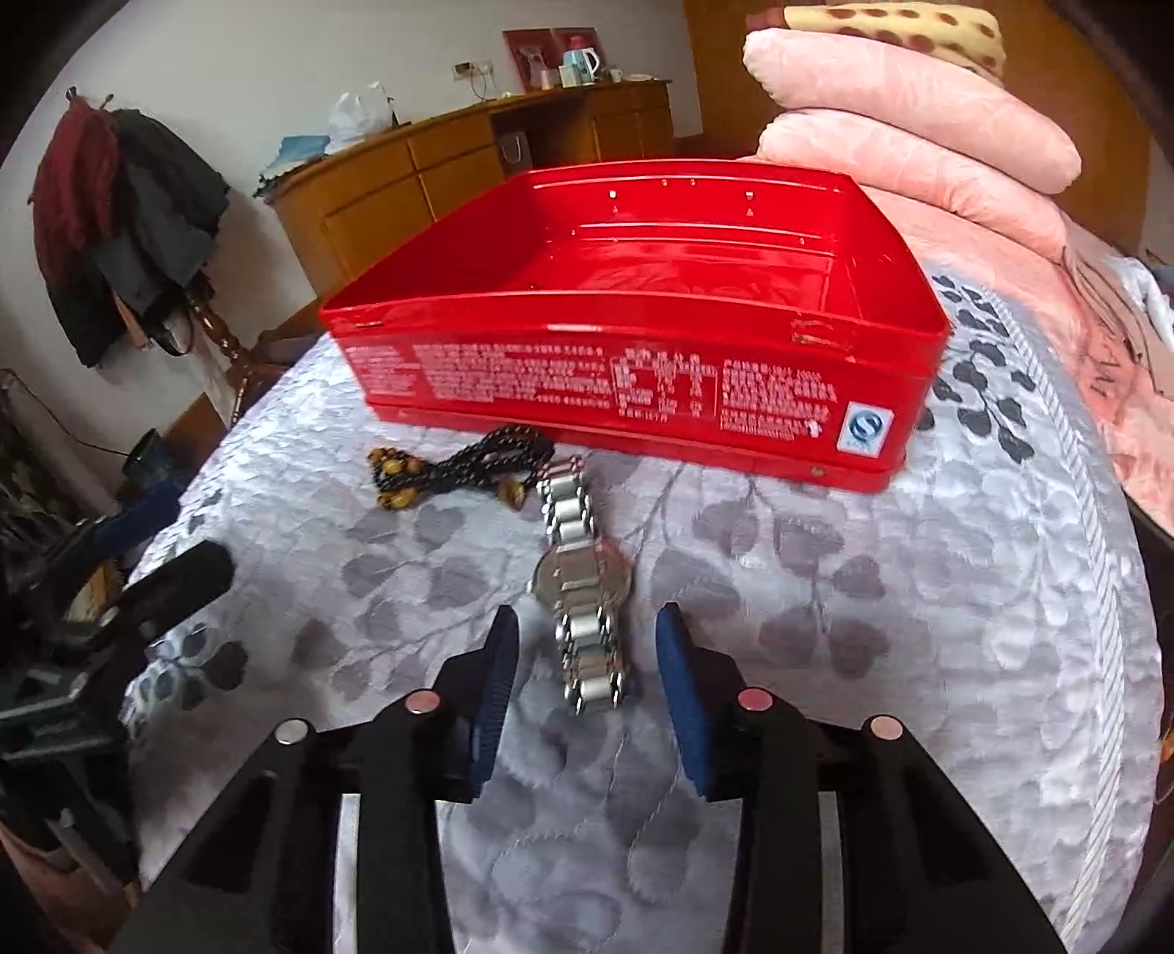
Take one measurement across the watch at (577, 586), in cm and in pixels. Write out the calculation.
Physical size ~ 3.0 cm
Edges: (538, 600), (632, 568)
Apparent size = sqrt((632 - 538)**2 + (600 - 568)**2) = 99 px
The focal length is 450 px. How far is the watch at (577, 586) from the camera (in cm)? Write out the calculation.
Depth = focal length * physical size / apparent size = 450 * 3.0 / 99 = 13.6 cm
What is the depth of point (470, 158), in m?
1.31
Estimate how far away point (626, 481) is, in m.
0.17
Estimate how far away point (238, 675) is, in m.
0.14
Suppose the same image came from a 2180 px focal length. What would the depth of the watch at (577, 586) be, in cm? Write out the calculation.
Depth = focal length * physical size / apparent size = 2180 * 3.0 / 99 = 66.1 cm
